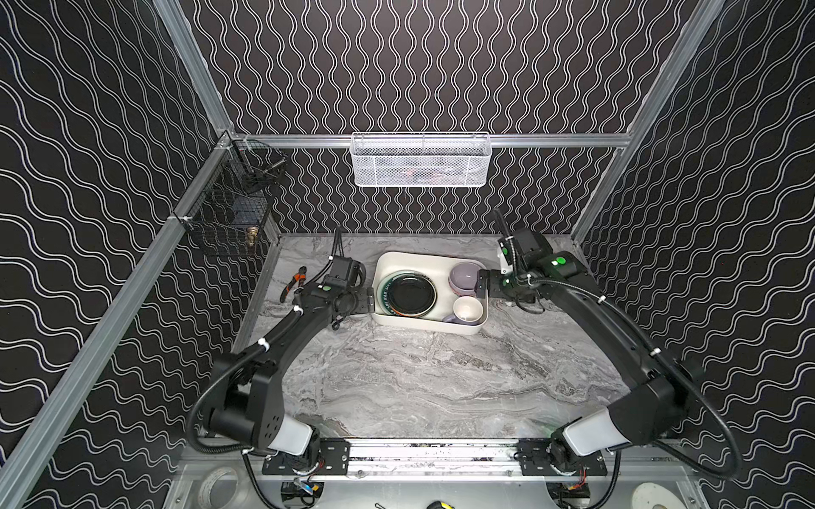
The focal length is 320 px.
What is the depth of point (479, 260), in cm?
105.6
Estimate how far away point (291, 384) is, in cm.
87.0
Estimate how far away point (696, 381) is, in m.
0.423
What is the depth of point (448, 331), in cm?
97.3
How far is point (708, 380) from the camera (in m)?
0.698
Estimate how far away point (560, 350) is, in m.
0.935
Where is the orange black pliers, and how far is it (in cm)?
(302, 269), 111.2 cm
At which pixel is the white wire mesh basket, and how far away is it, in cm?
(459, 163), 96.3 cm
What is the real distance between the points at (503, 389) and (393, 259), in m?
0.520
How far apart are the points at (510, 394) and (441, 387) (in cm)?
18.7
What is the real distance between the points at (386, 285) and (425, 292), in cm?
13.5
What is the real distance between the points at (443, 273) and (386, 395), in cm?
44.9
